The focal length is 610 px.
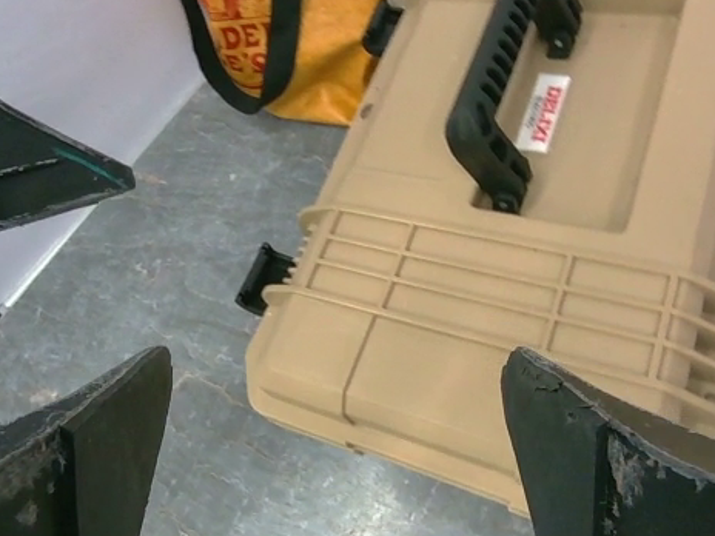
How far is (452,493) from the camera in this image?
1.548 ft

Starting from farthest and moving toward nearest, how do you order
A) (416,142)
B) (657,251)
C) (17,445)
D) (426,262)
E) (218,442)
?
1. (218,442)
2. (416,142)
3. (426,262)
4. (657,251)
5. (17,445)

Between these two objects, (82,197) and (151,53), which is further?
(151,53)

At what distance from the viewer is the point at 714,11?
0.35 metres

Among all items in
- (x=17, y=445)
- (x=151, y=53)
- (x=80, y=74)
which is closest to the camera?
(x=17, y=445)

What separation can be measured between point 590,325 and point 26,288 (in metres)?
0.68

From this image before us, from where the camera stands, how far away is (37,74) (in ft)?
2.31

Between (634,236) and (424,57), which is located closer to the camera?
(634,236)

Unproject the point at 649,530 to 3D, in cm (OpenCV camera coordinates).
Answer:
(3.9, 3.5, 8.0)

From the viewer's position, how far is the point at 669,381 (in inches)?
10.41

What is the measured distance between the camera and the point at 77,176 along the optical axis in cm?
30.2

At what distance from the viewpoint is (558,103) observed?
1.213 ft

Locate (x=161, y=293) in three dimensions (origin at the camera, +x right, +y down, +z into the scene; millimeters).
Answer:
(-216, 28, 657)

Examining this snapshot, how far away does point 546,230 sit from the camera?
312 millimetres

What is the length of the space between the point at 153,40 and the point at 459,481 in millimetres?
716

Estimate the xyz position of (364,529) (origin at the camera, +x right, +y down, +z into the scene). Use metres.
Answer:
(0.006, 0.211, 0.478)

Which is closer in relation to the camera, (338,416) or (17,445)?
(17,445)

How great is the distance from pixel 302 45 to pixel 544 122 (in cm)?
33.4

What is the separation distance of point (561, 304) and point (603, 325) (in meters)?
0.02

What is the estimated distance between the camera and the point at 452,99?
0.37 m

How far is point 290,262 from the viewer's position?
45.7cm

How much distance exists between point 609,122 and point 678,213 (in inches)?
3.24

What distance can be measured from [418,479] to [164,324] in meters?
0.32
